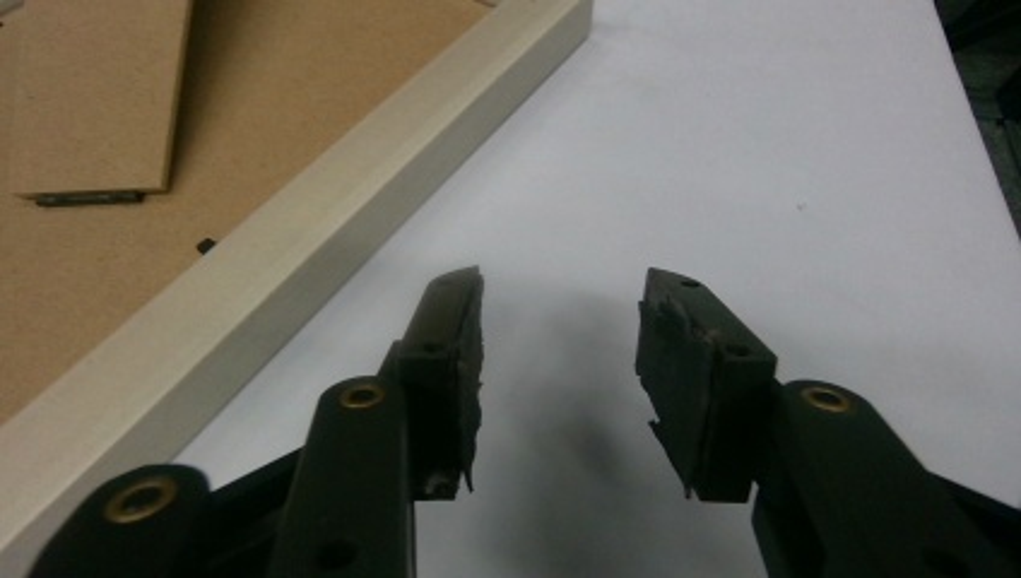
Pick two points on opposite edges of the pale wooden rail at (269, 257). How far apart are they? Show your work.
Physical size ≈ 2.9 cm
Edge pixels: (242, 225), (315, 311)
Size in pixels = √((315 − 242)² + (311 − 225)²) = 113 px
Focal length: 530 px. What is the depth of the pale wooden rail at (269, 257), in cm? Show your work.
Distance = focal length × physical size / size in pixels = 530 × 2.9 / 113 = 13.6 cm
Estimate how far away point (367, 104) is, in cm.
17.3
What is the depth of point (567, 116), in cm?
17.8
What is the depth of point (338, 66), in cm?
18.2
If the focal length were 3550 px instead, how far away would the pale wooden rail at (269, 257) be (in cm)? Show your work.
Distance = focal length × physical size / size in pixels = 3550 × 2.9 / 113 = 91.1 cm
